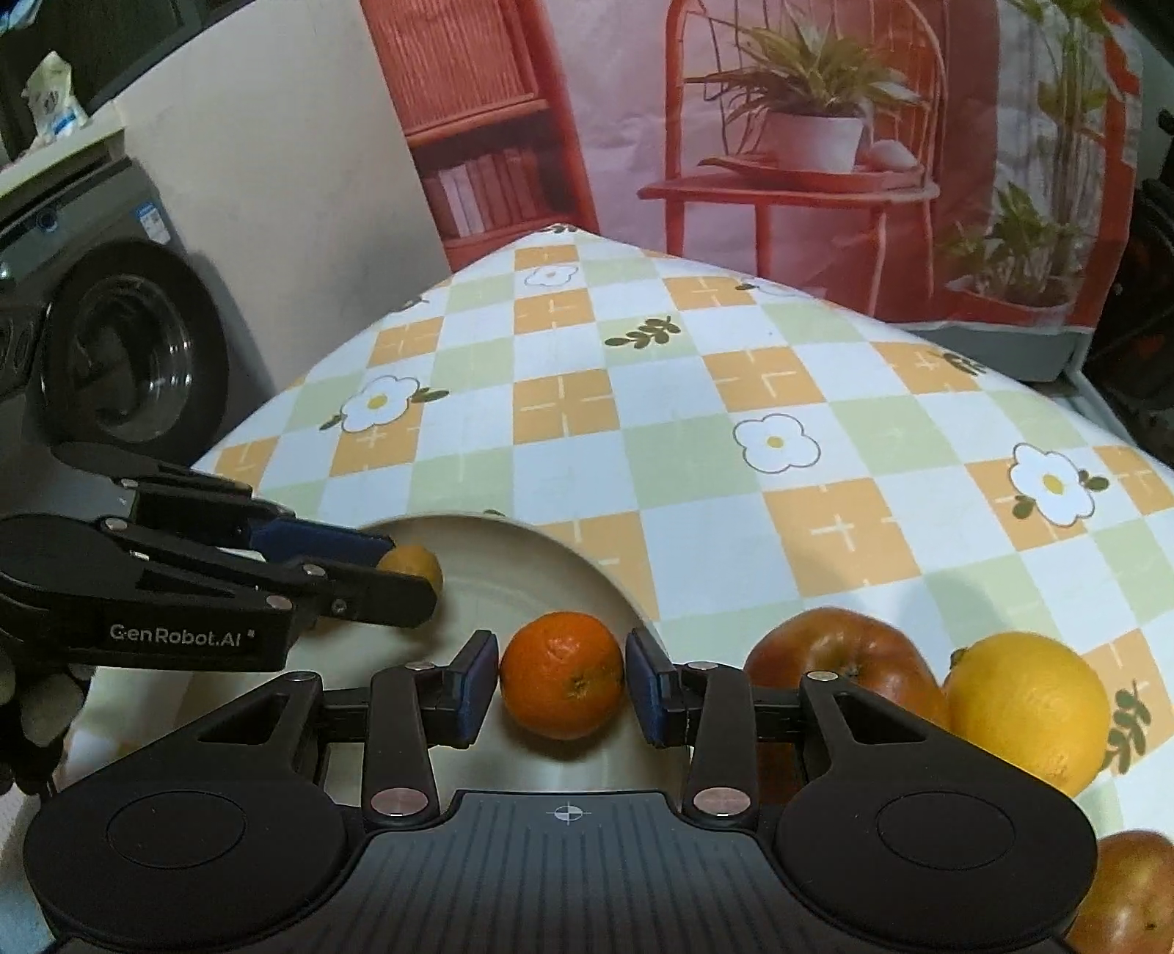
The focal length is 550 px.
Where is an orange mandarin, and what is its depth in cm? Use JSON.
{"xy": [563, 672], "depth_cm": 14.0}
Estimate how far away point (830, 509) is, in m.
0.216
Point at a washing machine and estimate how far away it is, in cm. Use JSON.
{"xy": [125, 353], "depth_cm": 86.5}
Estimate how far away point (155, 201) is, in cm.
77.4
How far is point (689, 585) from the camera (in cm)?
20.8
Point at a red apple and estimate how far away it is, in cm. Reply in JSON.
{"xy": [837, 650], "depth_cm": 12.3}
